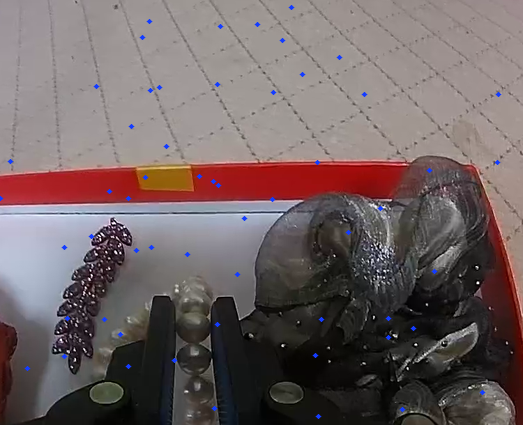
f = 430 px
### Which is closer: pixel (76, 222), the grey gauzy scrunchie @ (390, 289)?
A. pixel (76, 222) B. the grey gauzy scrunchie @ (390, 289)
B

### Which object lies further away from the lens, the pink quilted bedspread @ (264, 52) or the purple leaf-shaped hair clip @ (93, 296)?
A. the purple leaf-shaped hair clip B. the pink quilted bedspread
B

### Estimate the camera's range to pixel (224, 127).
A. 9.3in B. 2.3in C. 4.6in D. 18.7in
A

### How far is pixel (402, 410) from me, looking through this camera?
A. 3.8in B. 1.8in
A

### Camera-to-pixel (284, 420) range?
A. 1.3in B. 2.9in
B

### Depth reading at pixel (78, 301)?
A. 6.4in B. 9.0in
A

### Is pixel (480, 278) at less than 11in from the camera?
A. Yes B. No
A

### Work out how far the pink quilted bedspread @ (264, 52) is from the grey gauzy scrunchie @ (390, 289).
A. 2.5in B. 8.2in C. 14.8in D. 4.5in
B

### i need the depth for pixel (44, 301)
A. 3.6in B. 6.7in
B

